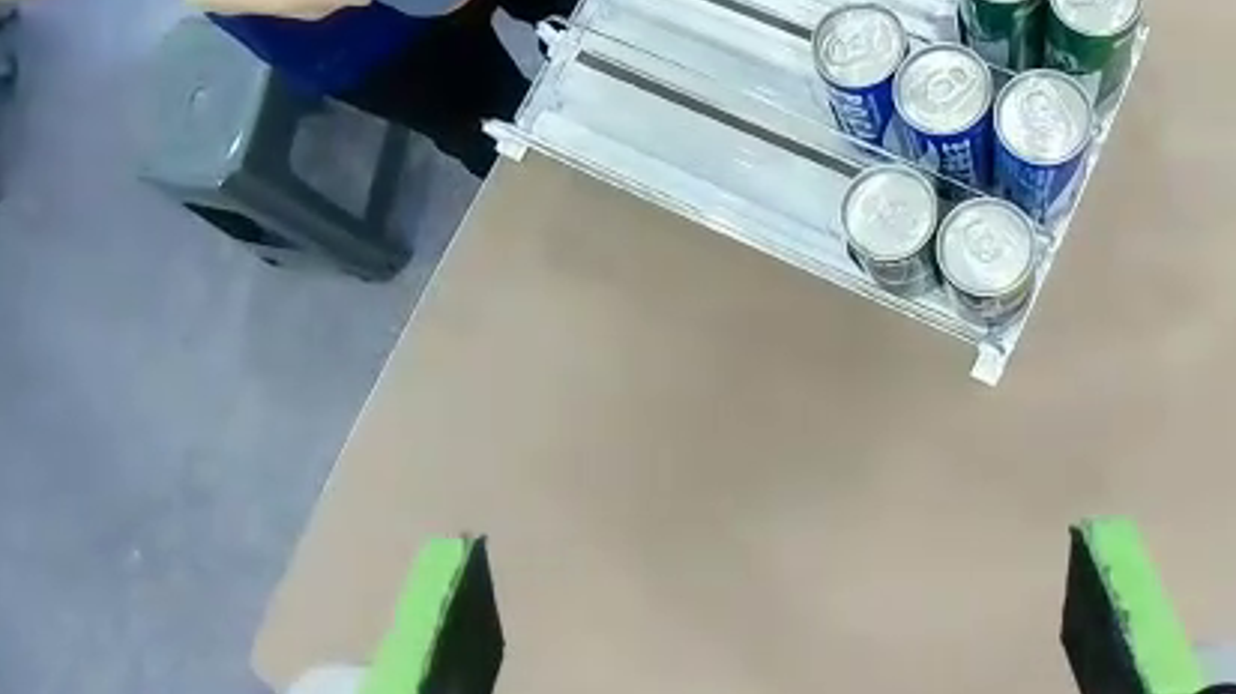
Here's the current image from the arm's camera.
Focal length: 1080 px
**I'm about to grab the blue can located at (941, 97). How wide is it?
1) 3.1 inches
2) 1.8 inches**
2

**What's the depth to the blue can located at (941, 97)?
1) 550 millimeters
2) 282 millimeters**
1

